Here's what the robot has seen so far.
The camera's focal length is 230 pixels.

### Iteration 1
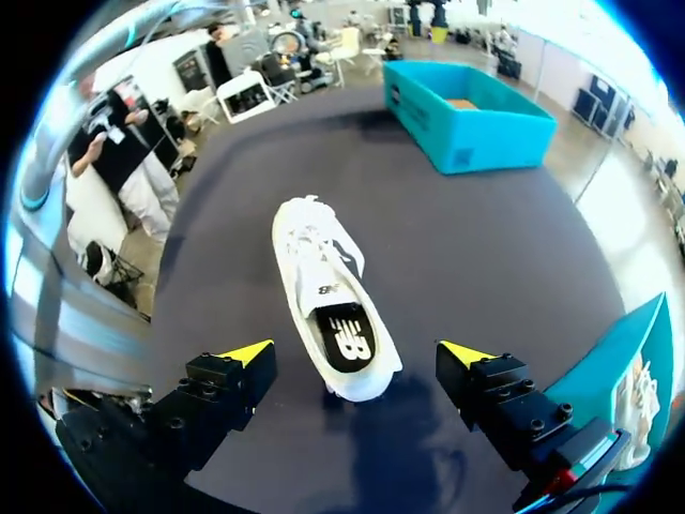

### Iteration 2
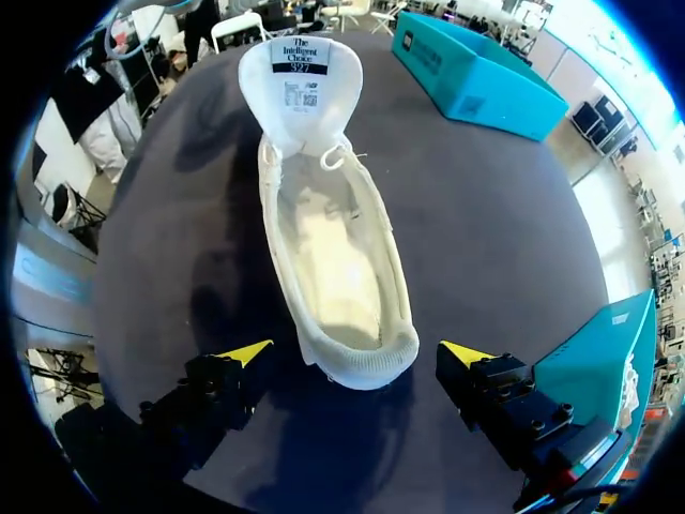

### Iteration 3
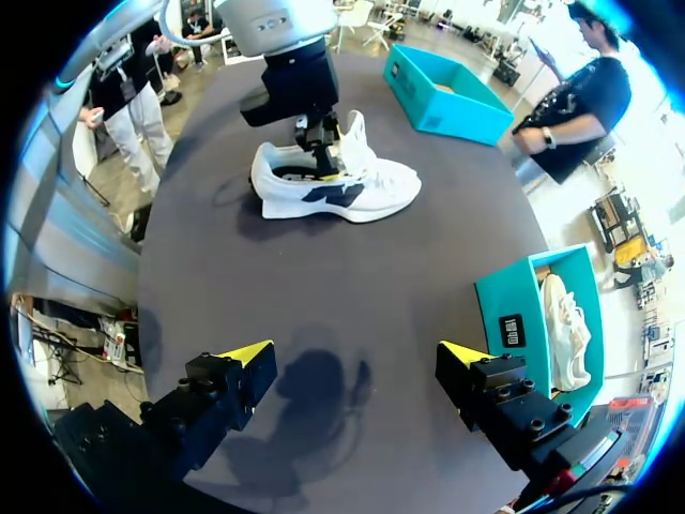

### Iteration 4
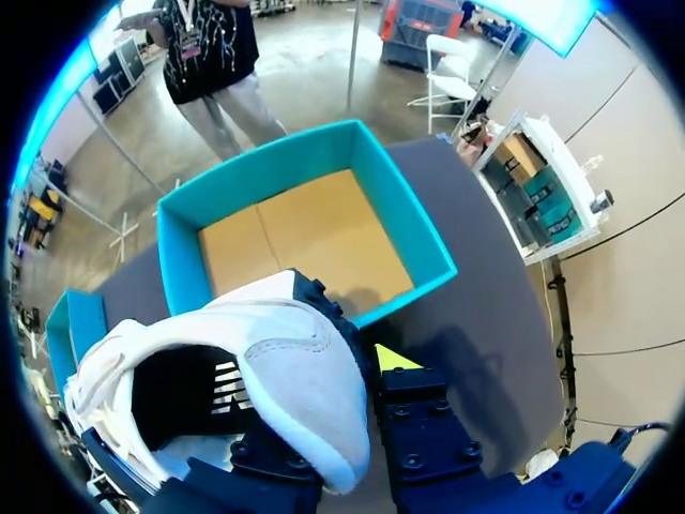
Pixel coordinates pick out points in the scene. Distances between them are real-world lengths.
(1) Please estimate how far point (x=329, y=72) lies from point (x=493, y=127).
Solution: The distance is about 178.2 centimeters.
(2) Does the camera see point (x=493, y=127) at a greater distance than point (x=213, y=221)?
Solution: yep
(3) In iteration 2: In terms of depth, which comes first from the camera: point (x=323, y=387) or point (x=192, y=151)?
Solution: Point (x=323, y=387).
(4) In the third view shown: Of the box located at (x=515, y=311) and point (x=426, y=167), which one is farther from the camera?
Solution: point (x=426, y=167)
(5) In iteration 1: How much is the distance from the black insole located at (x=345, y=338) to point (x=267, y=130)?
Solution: Straight line: 65.1 centimeters.
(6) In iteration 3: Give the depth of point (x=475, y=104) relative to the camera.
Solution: Point (x=475, y=104) sits about 40.7 centimeters away.
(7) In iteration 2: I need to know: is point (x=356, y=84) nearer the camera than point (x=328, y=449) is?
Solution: yep
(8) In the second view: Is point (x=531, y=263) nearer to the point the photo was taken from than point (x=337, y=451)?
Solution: nope
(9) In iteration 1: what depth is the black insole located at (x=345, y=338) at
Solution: I'd estimate 23.5 centimeters.
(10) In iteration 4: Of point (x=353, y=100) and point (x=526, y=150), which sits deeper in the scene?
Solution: Point (x=353, y=100), by depth.
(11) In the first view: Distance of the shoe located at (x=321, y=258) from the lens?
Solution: Roughly 22.7 centimeters.
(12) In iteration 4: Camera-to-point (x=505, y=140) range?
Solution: Its depth is about 99.2 centimeters.
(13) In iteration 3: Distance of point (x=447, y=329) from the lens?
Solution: About 35.2 centimeters.
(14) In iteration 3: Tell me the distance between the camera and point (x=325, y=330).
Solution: Approximately 32.2 centimeters.
